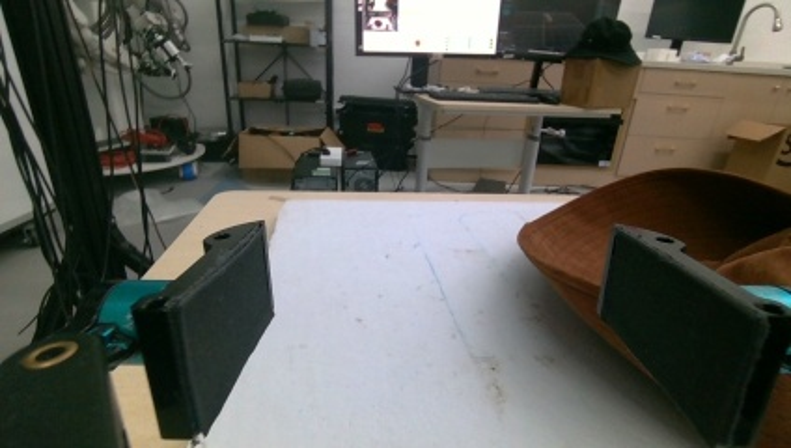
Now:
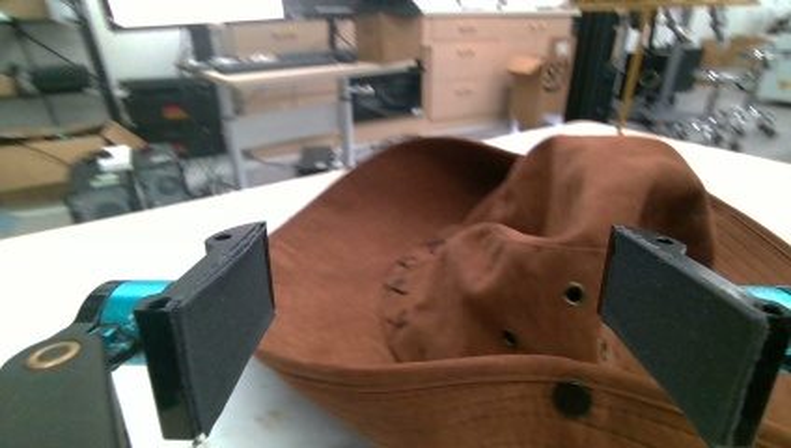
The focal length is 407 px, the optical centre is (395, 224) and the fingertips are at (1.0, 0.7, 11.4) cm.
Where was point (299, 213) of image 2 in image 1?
[548, 214]
